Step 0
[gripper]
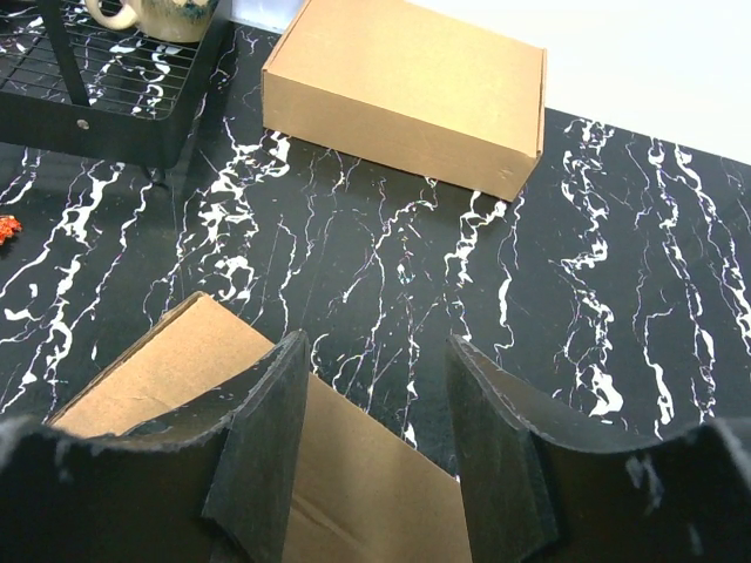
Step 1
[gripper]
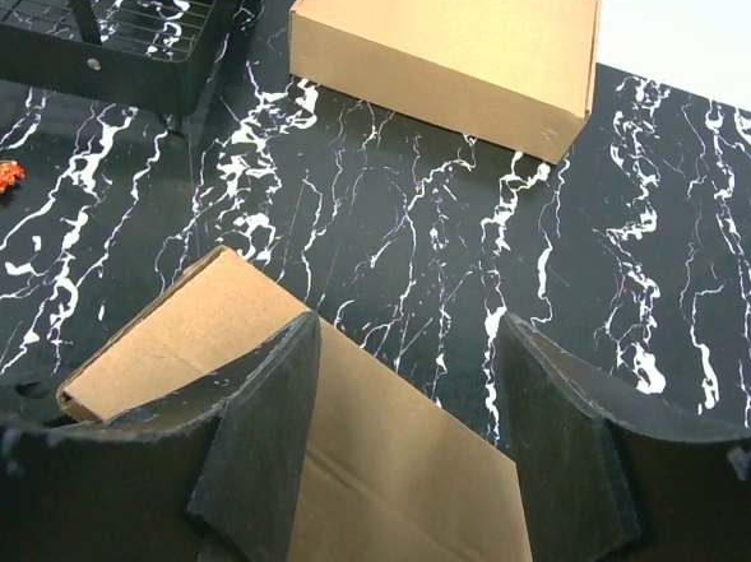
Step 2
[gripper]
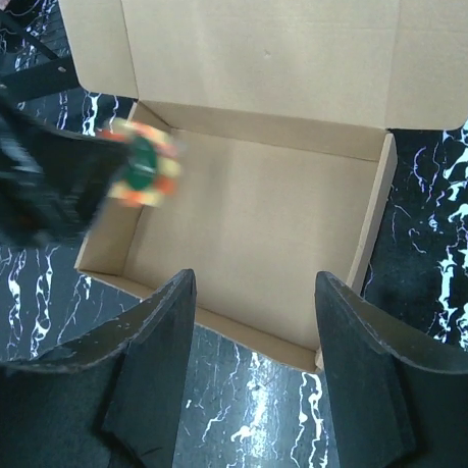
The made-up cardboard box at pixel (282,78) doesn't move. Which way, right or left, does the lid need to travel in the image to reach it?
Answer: left
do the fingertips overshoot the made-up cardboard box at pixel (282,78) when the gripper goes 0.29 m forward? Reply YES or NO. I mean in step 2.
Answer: YES
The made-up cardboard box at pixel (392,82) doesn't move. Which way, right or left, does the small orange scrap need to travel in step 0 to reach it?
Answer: right
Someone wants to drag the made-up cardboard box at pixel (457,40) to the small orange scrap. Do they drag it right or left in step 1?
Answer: left
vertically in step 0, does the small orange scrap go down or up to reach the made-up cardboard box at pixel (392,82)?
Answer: up
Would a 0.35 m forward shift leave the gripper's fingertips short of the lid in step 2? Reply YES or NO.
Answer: NO
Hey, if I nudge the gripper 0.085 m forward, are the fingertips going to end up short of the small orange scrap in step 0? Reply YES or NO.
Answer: YES
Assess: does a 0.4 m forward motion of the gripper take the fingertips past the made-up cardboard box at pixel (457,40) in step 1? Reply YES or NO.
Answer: YES
